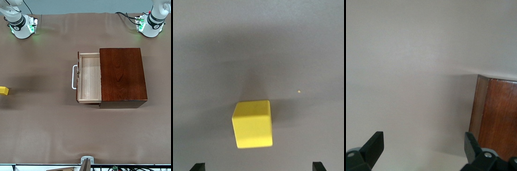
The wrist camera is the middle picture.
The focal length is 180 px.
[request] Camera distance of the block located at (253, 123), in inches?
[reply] 9.6
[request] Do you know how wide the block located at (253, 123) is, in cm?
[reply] 5.3
